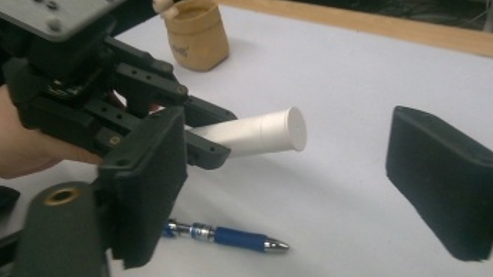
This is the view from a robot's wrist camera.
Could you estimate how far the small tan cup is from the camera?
Depth: 38.8 cm.

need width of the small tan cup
roughly 7.5 cm

